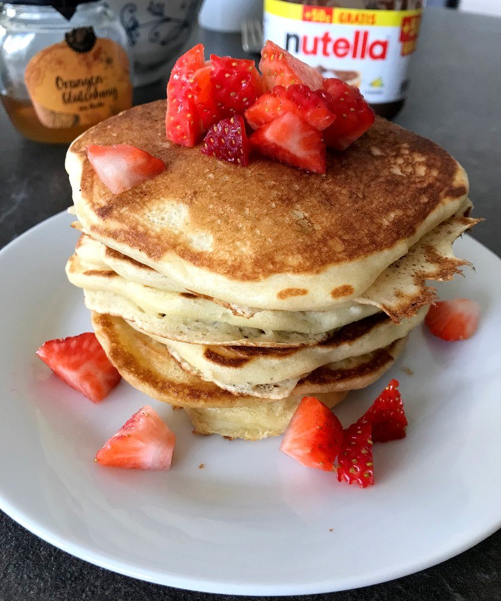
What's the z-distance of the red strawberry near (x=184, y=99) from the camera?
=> About 27.0 cm
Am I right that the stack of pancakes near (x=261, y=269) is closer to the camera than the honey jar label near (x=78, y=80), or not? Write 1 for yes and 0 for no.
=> 1
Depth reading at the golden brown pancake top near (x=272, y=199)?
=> About 25.2 cm
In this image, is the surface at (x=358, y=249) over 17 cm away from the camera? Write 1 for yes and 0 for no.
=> 1
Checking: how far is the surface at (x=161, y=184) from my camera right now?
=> About 26.1 cm
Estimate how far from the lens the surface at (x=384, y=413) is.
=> About 26.1 cm
